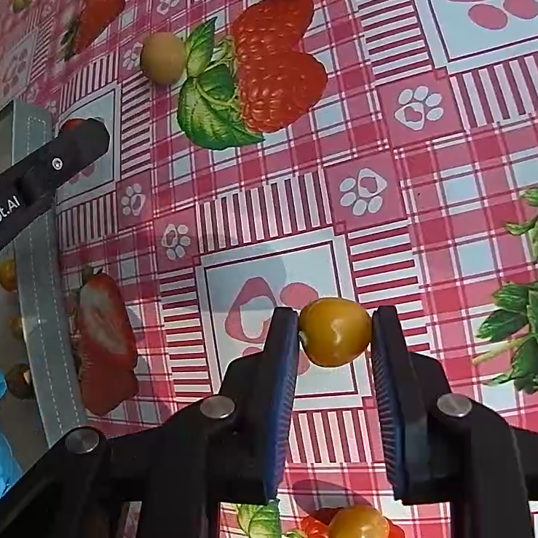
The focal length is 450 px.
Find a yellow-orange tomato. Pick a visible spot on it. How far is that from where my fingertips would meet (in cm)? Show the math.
Where the fingertips would meet: at (335, 332), depth ≈ 12.9 cm
Yellow-orange tomato: at (334, 331), depth ≈ 11.5 cm
Ahead = object depth - fingertip depth = 11.5 - 12.9 = -1.4 cm
Right of the fingertips ≈ 0.0 cm
Down from the fingertips ≈ -0.4 cm
Straight-line distance = √(ahead² + right² + down²) = √((-1.4)² + 0.0² + (-0.4)²) = 1.5 cm
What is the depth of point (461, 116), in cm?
16.6
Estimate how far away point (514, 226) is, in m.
0.15
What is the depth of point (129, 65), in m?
0.25
